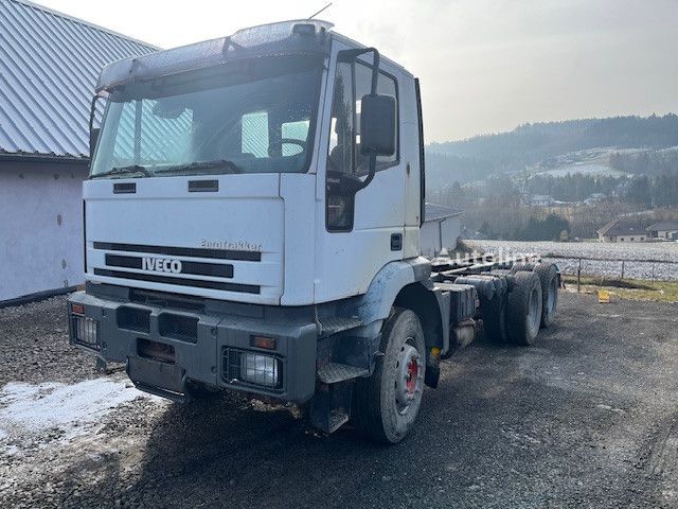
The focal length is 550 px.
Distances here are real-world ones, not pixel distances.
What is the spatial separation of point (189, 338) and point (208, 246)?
690mm

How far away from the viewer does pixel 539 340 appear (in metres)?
8.59

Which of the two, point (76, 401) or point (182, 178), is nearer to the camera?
point (182, 178)

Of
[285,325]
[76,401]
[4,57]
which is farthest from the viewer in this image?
[4,57]

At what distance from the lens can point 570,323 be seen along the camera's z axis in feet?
32.7

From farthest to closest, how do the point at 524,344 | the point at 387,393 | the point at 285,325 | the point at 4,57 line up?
the point at 4,57, the point at 524,344, the point at 387,393, the point at 285,325

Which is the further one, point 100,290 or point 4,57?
point 4,57

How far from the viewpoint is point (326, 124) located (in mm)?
3688

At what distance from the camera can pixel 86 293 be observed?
4.70 metres

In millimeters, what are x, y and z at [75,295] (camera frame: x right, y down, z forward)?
(-2263, 351, 4691)

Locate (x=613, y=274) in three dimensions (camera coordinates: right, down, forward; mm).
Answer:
(11765, 839, 23359)

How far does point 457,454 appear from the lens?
4406 mm

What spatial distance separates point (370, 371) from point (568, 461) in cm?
177

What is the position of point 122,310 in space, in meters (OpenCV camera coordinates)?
(-1.68, 0.43, 4.22)

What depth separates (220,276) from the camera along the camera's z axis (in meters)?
3.75

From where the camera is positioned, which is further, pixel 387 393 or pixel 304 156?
pixel 387 393

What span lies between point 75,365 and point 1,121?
242 inches

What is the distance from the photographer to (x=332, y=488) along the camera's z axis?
3.84m

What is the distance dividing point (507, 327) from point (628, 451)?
11.8ft

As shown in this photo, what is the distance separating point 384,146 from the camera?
149 inches

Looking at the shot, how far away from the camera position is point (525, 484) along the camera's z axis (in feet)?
12.9

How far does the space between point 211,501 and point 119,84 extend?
3.29 metres

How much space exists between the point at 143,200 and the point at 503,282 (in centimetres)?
553
